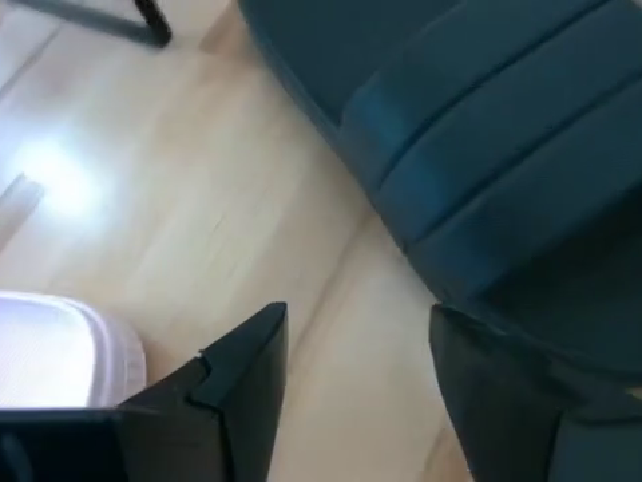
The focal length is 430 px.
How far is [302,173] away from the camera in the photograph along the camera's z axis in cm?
17.9

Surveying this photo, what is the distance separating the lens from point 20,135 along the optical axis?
0.209 meters

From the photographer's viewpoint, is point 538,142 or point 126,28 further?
point 126,28

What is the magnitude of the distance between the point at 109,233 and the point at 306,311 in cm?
9.1

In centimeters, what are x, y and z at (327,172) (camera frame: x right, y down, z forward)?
(0.2, -2.8, 17.8)

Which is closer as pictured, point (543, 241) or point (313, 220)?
point (543, 241)

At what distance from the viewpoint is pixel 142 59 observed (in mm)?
217

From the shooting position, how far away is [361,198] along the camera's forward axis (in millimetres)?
171

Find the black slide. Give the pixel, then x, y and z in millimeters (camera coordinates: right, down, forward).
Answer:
(531,174), at (57, -18, 118)

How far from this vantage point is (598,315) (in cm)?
13.2

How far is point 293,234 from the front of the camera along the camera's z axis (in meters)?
0.169

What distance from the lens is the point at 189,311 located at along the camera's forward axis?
16.3cm

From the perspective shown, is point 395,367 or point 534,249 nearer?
point 534,249

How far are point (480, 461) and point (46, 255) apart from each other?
181 mm

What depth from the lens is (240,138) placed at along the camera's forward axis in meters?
0.190

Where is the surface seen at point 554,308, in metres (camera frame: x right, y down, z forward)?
(0.073, 0.021, 0.135)

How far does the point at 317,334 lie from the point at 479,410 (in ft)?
0.260

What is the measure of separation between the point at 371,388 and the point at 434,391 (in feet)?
0.067
